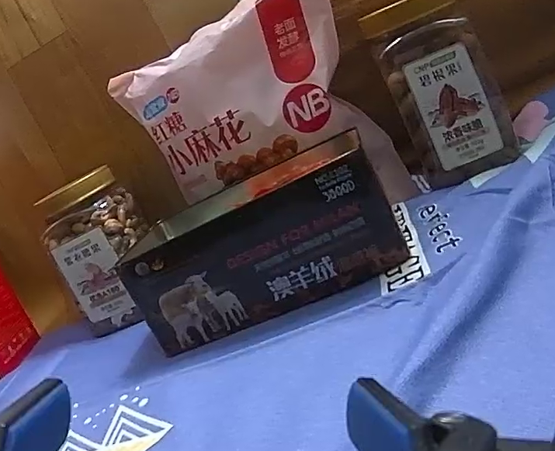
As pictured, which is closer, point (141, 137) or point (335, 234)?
point (335, 234)

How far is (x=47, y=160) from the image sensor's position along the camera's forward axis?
62.6 cm

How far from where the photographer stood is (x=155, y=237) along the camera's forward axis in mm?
513

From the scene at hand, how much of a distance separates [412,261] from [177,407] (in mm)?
187

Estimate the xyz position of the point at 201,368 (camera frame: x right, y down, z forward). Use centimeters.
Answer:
(-5.1, 9.7, 38.1)

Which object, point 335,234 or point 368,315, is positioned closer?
point 368,315

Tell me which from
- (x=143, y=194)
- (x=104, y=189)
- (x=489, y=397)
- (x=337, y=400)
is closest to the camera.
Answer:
(x=489, y=397)

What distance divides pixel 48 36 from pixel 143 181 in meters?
0.197

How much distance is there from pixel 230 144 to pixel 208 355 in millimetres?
208

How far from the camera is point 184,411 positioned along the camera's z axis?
34.0 cm

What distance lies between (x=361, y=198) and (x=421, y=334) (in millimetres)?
126

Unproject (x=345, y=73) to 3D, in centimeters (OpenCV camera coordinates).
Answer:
(6.7, -14.7, 54.1)

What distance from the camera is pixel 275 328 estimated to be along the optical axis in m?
0.404

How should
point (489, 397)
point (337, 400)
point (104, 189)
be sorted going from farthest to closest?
point (104, 189)
point (337, 400)
point (489, 397)

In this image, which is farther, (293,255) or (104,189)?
(104,189)

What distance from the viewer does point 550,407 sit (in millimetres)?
207

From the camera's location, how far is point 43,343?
62.5 cm

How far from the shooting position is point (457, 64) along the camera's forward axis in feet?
1.516

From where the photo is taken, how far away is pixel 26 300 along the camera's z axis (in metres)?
0.678

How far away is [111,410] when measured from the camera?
1.235 feet

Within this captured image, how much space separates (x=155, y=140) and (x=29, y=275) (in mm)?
258

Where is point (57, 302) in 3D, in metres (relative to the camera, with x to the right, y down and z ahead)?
(-0.270, 0.094, 0.667)

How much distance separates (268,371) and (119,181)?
366 mm
